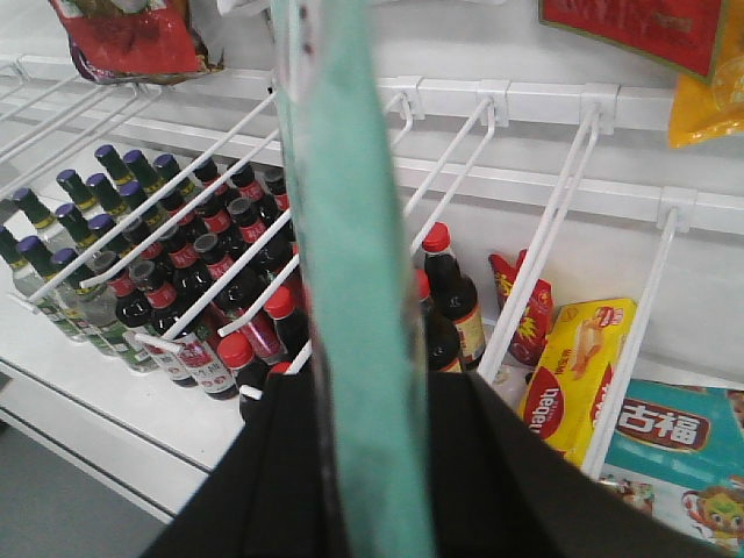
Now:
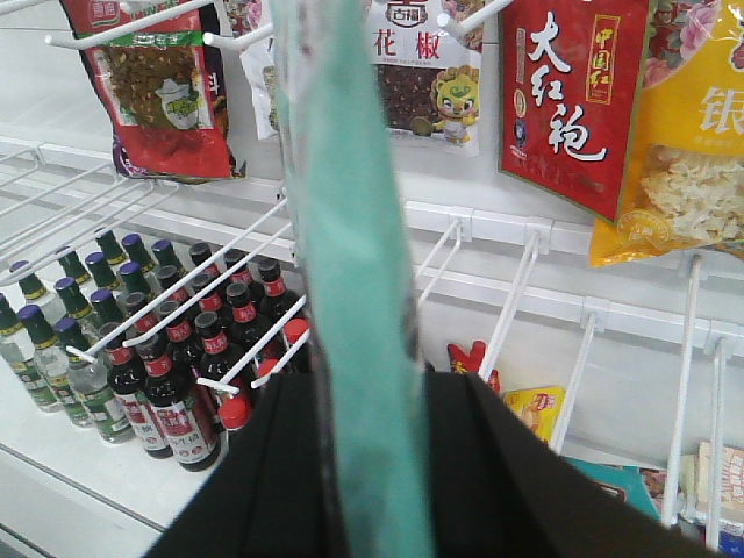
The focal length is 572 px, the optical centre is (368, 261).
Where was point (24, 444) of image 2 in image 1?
[58, 376]
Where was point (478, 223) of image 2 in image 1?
[516, 100]
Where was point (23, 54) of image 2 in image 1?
out of view
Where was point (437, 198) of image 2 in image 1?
[461, 71]
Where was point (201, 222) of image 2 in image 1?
[197, 130]
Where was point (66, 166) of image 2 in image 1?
[50, 79]
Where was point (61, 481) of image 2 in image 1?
[94, 413]
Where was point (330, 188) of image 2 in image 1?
moved
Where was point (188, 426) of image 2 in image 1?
[206, 356]
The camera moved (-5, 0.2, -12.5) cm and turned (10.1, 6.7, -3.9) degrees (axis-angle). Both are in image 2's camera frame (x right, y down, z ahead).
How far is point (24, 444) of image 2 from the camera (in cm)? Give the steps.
Same point in image 1: (58, 376)
Lens distortion: small
With the camera's turn undone = (58, 376) rotated by (-10.1, -6.7, 3.9) degrees = (-67, 473)
Parallax in x = -67 - 24 = -91 px
Pixels from centre = -67 - 368 = -435 px
Depth = (focal length × move right - pixels from centre × move ahead) / parallax = (572 × (-5) - (-435) × (-12.5)) / (-91) = (-2860 - 5437.5) / (-91) = -8297.5 / (-91) = 91.2 cm
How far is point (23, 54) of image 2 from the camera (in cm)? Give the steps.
Same point in image 1: out of view, so can't triangulate
Depth by eye ≈ 82.6 cm
